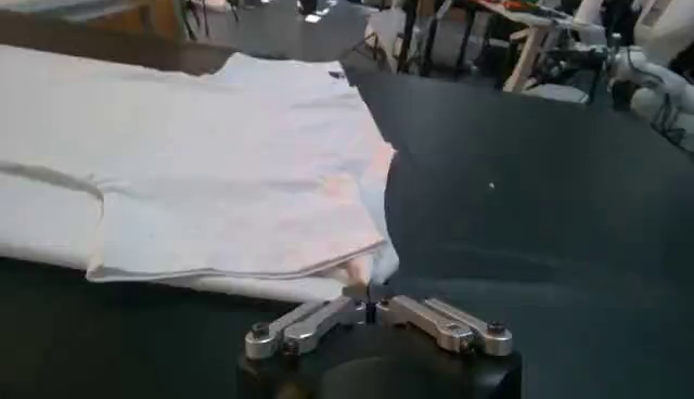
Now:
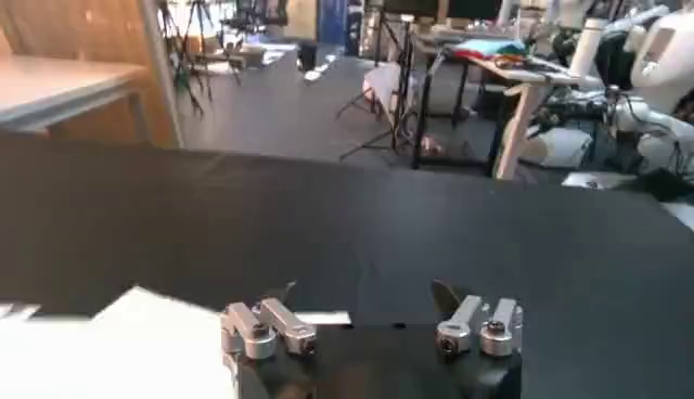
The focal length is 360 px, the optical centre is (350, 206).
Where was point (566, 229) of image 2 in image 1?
[556, 126]
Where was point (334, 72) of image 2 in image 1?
[336, 16]
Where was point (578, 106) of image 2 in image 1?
[580, 53]
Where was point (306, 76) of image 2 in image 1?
[307, 18]
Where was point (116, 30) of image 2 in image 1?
out of view
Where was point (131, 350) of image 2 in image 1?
[204, 162]
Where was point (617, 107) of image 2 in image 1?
[616, 56]
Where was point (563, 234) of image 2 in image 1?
[553, 129]
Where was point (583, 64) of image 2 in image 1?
[589, 13]
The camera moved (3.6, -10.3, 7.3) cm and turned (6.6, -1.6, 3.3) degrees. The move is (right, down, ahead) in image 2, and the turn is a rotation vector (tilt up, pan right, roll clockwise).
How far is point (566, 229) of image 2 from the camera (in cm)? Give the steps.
Match in image 1: (556, 126)
Lens distortion: small
Without the rotation = (556, 126) rotated by (-6.6, 1.6, -3.3) degrees = (561, 156)
Parallax in y = 156 - 229 = -73 px
Pixels from centre = 156 - 206 = -50 px
Depth = (focal length * move down - pixels from centre * move ahead) / parallax = (360 * (-10.3) - (-50) * 7.3) / (-73) = (-3708 - (-365)) / (-73) = -3343 / (-73) = 45.8 cm
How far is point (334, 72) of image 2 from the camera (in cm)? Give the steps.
Match in image 1: (336, 16)
Lens distortion: small
Without the rotation = (336, 16) rotated by (-6.6, 1.6, -3.3) degrees = (337, 67)
Parallax in y = 67 - 72 = -5 px, too small to triangulate
Estimated depth: about 535.4 cm
